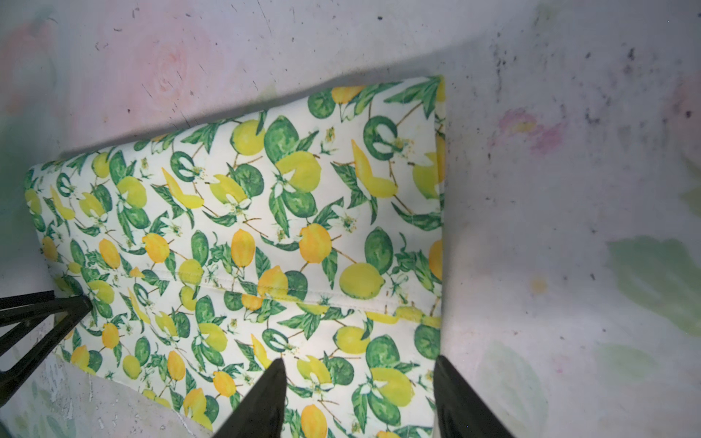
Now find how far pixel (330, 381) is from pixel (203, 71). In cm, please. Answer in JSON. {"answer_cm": 22.1}
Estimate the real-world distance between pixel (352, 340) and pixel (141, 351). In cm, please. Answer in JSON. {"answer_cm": 22.2}
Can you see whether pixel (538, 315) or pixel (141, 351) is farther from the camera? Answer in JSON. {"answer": "pixel (141, 351)"}
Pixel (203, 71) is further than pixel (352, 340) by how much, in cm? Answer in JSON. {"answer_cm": 3.2}
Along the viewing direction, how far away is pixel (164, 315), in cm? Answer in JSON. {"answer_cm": 20.9}
